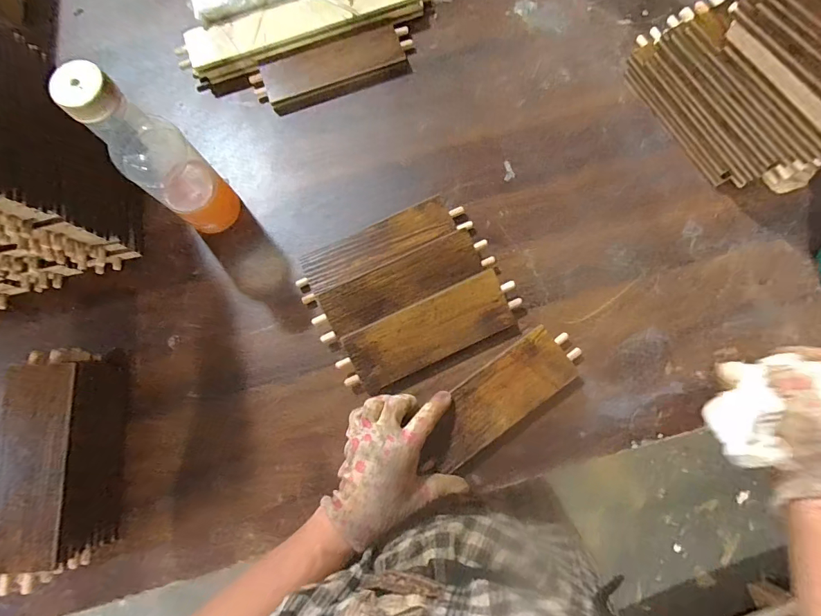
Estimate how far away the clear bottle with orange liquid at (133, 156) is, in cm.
40.0
